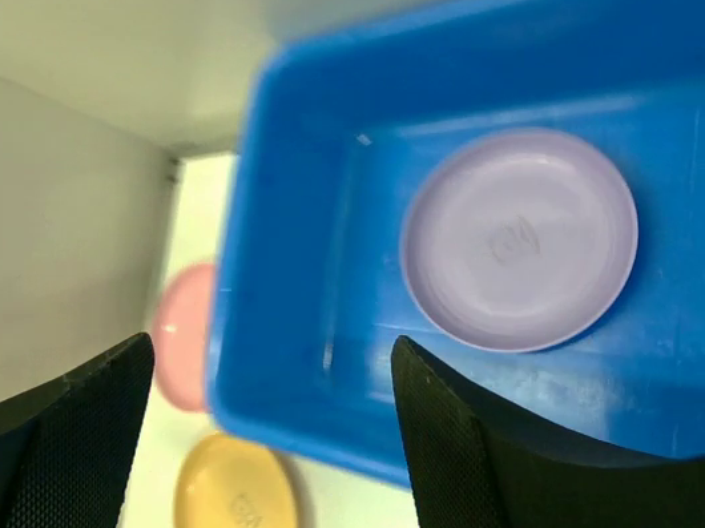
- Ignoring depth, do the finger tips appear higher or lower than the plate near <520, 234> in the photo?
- The finger tips are lower in the photo.
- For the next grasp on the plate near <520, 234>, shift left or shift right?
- Right, I think.
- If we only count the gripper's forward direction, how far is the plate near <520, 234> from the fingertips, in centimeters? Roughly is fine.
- I'd say 25 cm.
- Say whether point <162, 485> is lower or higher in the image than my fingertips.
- Point <162, 485> is lower in the image.
